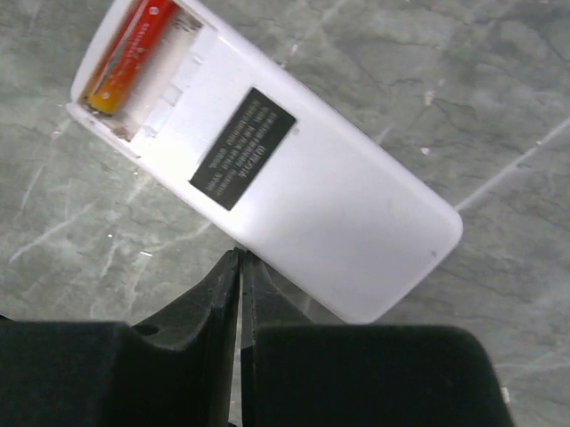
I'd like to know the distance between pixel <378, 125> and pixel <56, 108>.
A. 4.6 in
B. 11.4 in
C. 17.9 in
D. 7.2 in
A
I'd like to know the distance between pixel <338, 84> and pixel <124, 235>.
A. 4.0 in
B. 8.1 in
A
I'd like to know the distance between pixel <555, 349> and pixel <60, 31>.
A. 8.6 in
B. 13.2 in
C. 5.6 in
A
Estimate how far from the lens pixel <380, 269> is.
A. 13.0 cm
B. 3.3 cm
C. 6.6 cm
A
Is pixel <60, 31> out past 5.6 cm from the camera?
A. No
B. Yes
B
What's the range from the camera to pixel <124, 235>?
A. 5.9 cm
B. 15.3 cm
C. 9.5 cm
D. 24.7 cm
B
